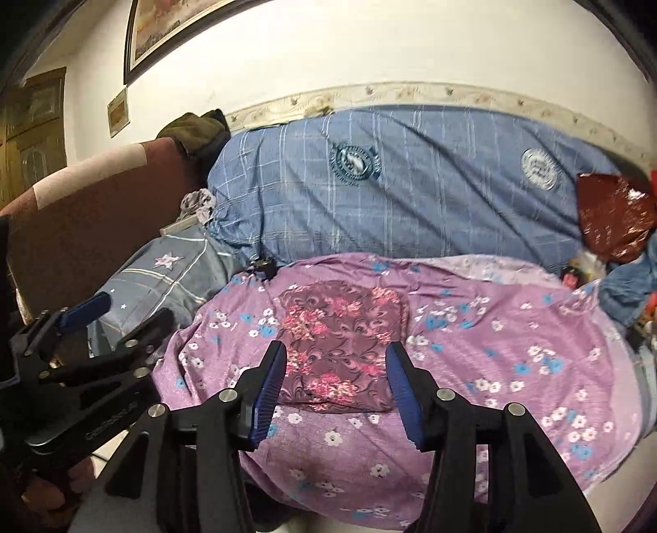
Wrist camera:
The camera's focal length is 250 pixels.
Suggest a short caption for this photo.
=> Robot grippers facing folded floral cloth
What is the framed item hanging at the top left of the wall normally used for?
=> It is normally used to decorate a wall.
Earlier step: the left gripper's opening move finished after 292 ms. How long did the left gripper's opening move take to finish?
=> 292 ms
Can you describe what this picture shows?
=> Black gripper arms with blue-tipped fingers reach toward a folded maroon floral cloth lying on purple flowered fabric, with a blue plaid cover behind it and a pale wall beyond.
in the picture how much farther away the spot at x=430, y=97 is than the small maroon floral garment at x=337, y=340
Measure in centimeters. Format: JSON
=> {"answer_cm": 29.8}
